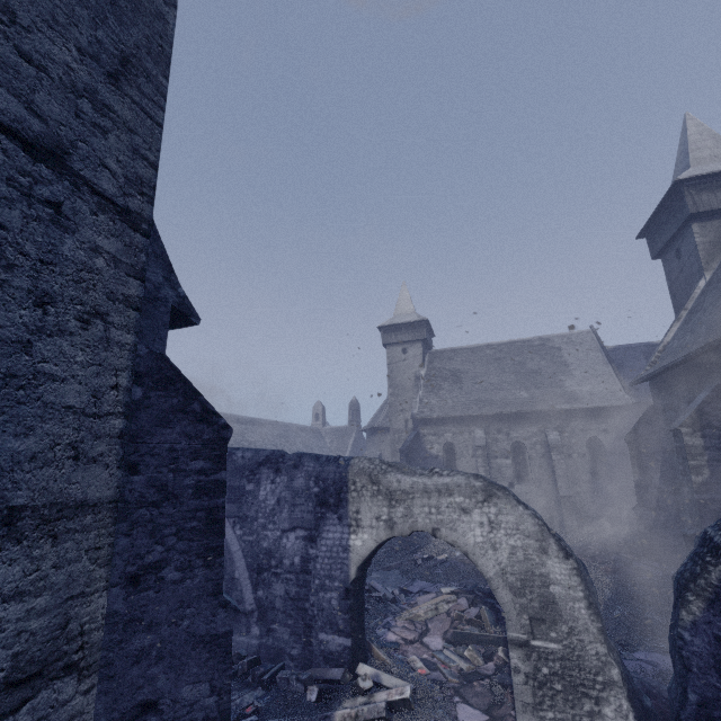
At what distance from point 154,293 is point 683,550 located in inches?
735

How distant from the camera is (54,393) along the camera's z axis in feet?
8.05

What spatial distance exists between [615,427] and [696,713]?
21.0 metres

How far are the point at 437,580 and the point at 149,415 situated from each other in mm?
11615

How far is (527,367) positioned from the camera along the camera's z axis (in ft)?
86.0

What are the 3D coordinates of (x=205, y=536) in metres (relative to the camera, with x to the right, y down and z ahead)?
(-2.45, 2.79, 5.70)

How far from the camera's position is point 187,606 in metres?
5.36

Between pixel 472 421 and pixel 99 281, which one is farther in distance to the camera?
pixel 472 421

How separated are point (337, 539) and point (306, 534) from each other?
2.44 feet

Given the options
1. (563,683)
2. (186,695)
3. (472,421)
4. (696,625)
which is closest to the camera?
(696,625)

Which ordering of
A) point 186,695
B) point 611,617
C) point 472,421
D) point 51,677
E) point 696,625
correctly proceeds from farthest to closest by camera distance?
point 472,421 → point 611,617 → point 186,695 → point 696,625 → point 51,677

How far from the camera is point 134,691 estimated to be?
483 centimetres

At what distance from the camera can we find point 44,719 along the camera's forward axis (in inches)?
86.7

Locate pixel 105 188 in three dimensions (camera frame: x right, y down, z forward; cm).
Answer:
(-211, -142, 297)

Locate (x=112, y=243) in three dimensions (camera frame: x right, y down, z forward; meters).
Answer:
(-2.05, -0.96, 2.97)

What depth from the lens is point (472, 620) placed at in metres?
8.97

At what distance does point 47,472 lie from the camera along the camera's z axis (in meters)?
2.37

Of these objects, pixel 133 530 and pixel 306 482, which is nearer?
pixel 133 530

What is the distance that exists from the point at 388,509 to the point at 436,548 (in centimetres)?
1080

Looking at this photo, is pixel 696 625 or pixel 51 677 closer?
pixel 51 677

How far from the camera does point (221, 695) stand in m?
5.32

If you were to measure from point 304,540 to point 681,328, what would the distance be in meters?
16.0

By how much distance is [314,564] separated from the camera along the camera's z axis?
24.9 ft
